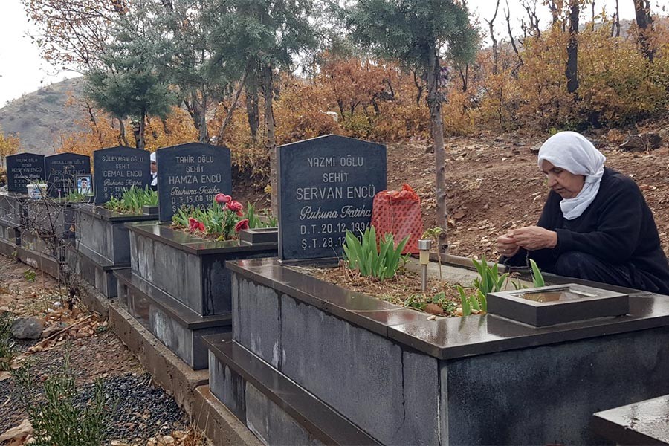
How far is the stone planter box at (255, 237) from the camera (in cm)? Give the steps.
Edge pixels: (238, 237), (278, 235)
True span ≈ 29.0 cm
Span in the image = sqrt((278 - 238)^2 + (237 - 235)^2) = 40 px
Focal length ≈ 690 px
Distance = focal length * true span / span in the image = 690 * 29.0 / 40 = 500.2 cm
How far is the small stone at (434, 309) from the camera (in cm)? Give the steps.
Edge pixels: (424, 307), (443, 312)
True span ≈ 8.5 cm
Span in the image = sqrt((443 - 424)^2 + (312 - 307)^2) = 20 px
Distance = focal length * true span / span in the image = 690 * 8.5 / 20 = 293.2 cm
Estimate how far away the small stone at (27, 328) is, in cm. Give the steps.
Edge pixels: (10, 328), (44, 328)
True span ≈ 33.7 cm
Span in the image = 44 - 10 = 34 px
Distance = focal length * true span / span in the image = 690 * 33.7 / 34 = 683.9 cm
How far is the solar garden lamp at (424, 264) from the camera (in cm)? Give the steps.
Edge pixels: (424, 239), (424, 291)
True span ≈ 25.9 cm
Span in the image = 291 - 239 = 52 px
Distance = focal length * true span / span in the image = 690 * 25.9 / 52 = 343.7 cm
